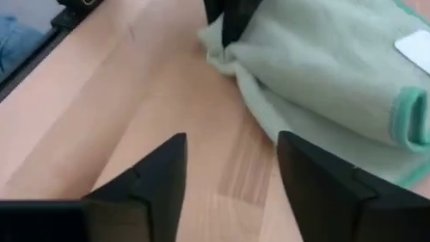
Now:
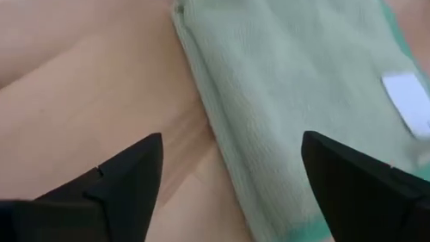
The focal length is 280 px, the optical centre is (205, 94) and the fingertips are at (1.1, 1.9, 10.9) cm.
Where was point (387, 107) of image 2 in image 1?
[407, 67]
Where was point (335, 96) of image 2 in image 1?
[358, 75]
